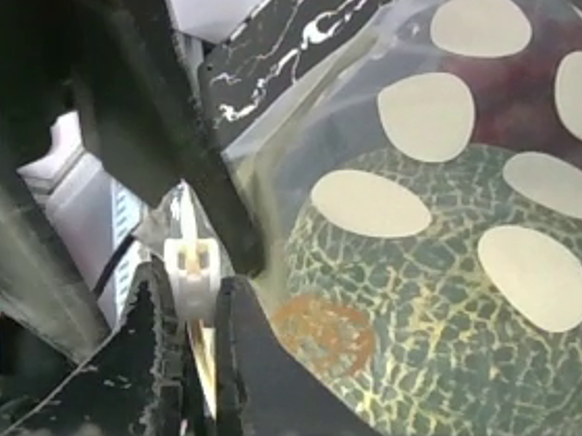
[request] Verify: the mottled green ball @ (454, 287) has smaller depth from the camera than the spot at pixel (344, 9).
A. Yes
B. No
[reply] A.
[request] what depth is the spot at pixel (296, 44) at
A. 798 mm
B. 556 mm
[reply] B.
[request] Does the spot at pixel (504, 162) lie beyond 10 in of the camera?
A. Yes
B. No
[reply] B.
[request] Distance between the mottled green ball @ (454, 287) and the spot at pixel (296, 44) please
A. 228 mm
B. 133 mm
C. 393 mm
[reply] C.
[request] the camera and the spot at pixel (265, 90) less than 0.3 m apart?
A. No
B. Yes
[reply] A.
